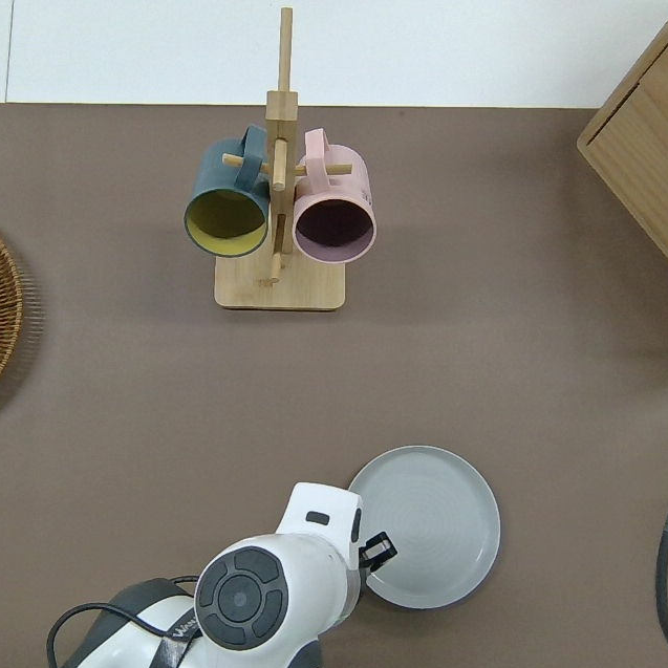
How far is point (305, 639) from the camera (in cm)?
55.7
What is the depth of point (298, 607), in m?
0.520
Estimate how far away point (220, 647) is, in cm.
50.8
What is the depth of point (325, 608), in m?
0.568
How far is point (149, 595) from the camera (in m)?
0.592
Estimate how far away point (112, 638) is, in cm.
56.4
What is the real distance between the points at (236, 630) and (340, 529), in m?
0.168
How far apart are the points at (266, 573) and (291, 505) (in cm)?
15.6
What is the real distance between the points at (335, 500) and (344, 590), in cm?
8.2
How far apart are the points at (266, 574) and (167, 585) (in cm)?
13.6
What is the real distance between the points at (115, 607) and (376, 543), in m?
0.288
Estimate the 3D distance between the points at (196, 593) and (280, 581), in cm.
6.3
